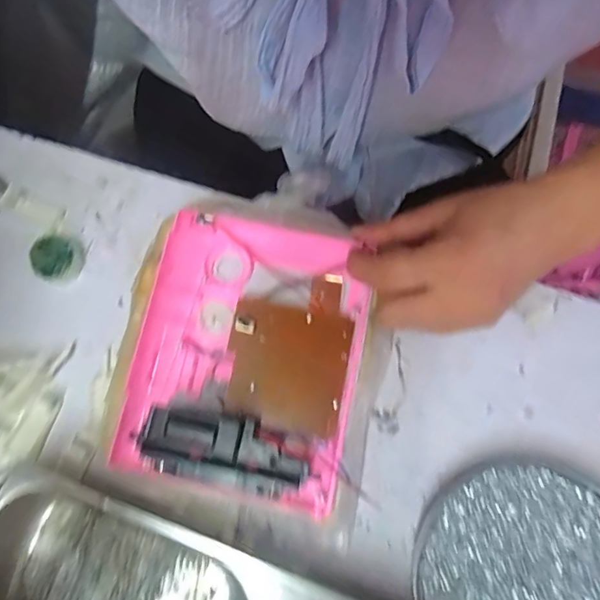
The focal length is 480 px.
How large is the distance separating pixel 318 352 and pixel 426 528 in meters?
0.127

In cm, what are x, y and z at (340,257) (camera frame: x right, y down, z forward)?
(2.6, -2.9, 31.6)

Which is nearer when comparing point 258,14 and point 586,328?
point 258,14

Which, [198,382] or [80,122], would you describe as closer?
[198,382]

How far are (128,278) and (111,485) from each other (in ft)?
0.460

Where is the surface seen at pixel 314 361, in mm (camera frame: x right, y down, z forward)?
(9, 37, 297)

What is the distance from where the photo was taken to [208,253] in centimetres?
31.5

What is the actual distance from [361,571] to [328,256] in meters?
0.197

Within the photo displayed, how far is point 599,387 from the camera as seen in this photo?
0.331 m

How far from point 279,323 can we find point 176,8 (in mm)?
178

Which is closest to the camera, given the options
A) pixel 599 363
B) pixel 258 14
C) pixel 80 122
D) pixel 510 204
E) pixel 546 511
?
pixel 258 14

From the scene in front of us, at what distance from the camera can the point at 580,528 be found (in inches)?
11.69

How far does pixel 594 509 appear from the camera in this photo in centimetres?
29.6

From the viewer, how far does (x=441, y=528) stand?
30.1 centimetres

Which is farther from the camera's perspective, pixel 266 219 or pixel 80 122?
pixel 80 122

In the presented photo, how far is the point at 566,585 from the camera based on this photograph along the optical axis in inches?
11.55

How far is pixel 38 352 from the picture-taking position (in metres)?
0.336

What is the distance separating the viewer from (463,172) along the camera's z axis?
0.449 m

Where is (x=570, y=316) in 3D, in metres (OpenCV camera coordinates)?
(0.187, 0.011, 0.342)

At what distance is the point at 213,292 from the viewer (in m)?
0.314

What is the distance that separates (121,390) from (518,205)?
0.833 ft

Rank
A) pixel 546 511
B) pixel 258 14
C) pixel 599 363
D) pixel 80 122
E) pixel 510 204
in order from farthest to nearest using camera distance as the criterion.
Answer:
pixel 80 122
pixel 599 363
pixel 546 511
pixel 510 204
pixel 258 14

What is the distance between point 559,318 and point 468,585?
182 millimetres
